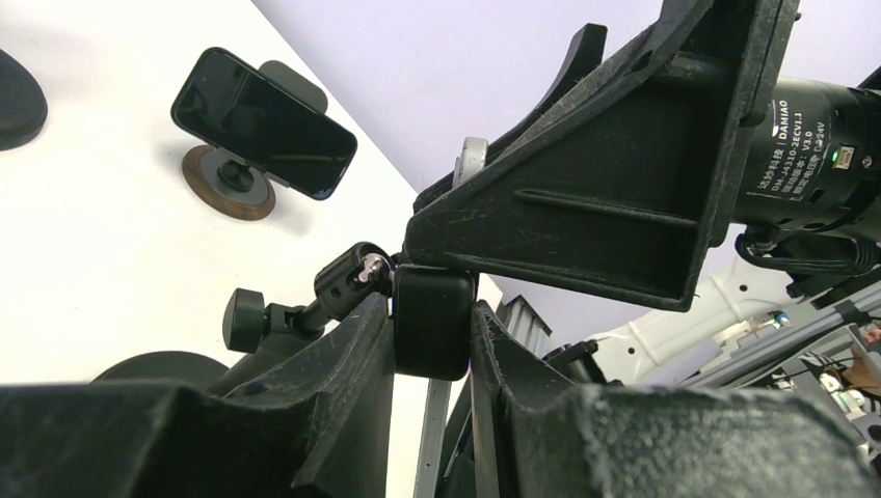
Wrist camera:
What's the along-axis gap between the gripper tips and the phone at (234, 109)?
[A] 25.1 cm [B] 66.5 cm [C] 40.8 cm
[A]
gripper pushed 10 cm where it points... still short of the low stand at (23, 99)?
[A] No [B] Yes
[B]
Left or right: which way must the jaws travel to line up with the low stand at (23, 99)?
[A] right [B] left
[B]
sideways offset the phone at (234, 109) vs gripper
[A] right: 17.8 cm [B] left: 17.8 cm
[B]
